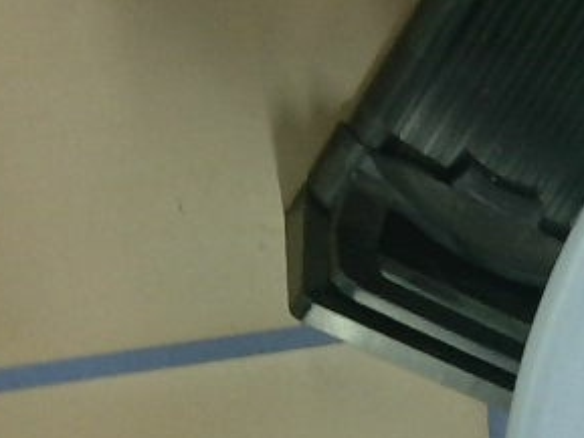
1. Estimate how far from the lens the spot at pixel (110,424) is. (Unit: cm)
35.0 centimetres
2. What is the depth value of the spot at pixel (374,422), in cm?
35.5 centimetres
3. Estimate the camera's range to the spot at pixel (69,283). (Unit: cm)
32.8 centimetres
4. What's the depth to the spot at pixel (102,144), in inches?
12.2 inches
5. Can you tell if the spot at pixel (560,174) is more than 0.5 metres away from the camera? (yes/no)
No
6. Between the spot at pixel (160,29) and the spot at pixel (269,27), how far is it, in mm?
33 millimetres
